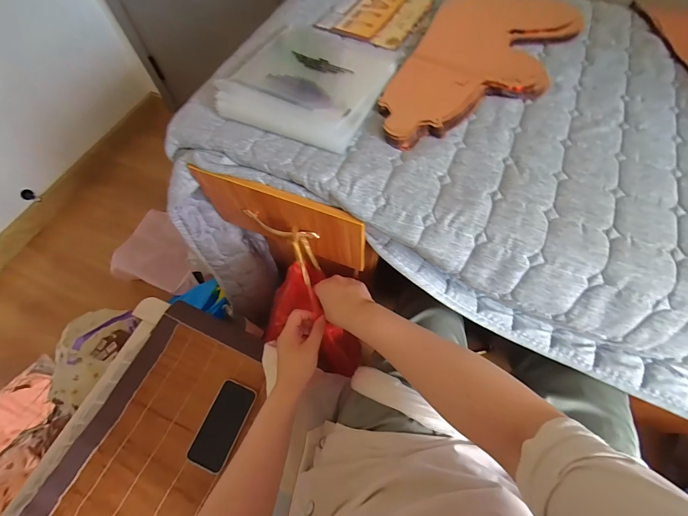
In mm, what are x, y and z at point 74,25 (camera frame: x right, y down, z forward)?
(-1397, -1206, 1601)

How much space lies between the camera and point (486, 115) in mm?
448

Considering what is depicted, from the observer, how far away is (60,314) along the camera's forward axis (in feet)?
4.115

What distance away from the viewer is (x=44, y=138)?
4.963ft

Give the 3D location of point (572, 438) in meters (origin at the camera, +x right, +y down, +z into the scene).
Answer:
(0.198, 0.156, 0.267)

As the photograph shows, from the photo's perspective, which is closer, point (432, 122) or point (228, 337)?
point (432, 122)

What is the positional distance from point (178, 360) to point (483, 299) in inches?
23.31

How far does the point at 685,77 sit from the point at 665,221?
0.284 metres

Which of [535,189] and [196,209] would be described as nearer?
[535,189]

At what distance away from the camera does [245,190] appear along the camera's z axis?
471 millimetres

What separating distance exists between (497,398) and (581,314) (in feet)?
0.505

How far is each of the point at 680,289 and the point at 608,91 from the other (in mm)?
308

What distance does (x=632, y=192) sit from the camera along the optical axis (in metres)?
0.377

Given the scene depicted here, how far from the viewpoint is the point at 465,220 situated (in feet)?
1.226

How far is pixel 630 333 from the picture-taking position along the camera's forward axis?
0.361 meters

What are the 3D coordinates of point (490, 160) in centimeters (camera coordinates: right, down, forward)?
(19.4, -12.9, 41.0)

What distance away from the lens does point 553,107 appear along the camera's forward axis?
45.1cm

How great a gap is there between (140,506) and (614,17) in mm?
1169

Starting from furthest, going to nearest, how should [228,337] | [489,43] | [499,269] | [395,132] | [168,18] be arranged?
[168,18] > [228,337] > [489,43] > [395,132] > [499,269]

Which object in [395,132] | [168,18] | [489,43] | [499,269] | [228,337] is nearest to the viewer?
[499,269]

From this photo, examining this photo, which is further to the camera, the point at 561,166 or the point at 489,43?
the point at 489,43

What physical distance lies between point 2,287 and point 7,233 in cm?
20.9

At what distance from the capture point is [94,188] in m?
1.333
